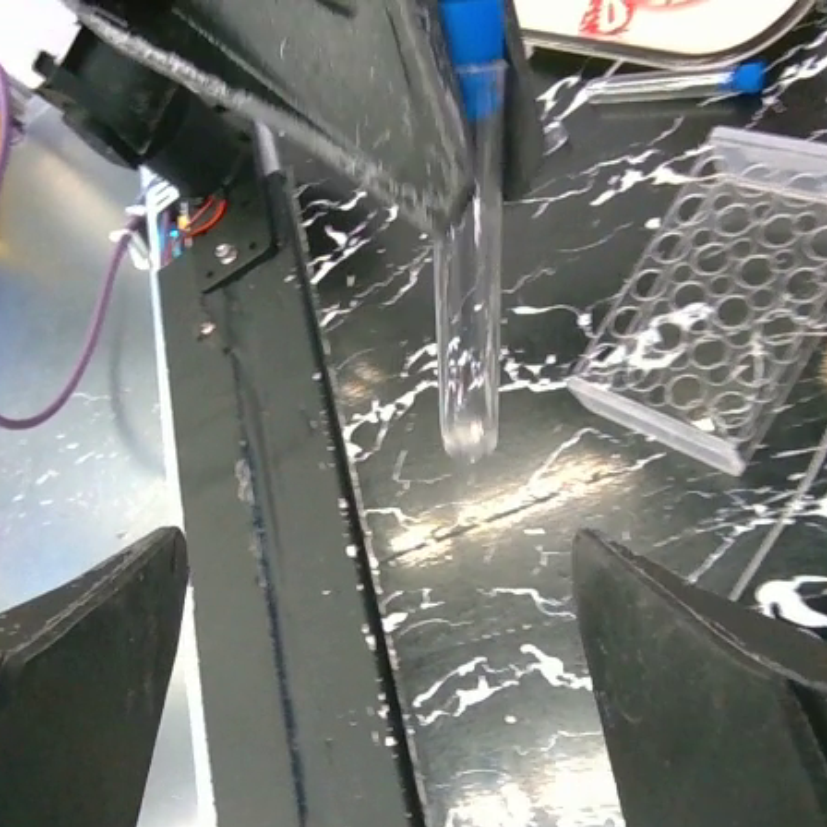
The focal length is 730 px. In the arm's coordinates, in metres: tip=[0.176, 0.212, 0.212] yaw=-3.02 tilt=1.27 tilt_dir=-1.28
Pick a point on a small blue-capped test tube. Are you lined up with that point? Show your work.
Small blue-capped test tube: at (744, 78)
Going straight down, the gripper lands at: (610, 634)
Error right in the picture ≈ 0.097 m
Error up in the picture ≈ 0.249 m
Picture right, in the arm's axes = (cos(yaw), sin(yaw)) = (cos(-3.02), sin(-3.02)) = (-0.993, -0.121)
Picture up, in the arm's axes = (-sin(yaw), cos(yaw)) = (0.121, -0.993)
Move = error right * picture right + error up * picture up = 0.097 * (-0.993, -0.121) + 0.249 * (0.121, -0.993) = (-0.066, -0.259) m
Goal = tip + move = (0.176, 0.212) + (-0.066, -0.259) = (0.110, -0.047) m
Length of the move = sqrt((-0.066)^2 + (-0.259)^2) = 0.267 m
Lined up (within 0.02 m)? 0.267 >= 0.02, so no
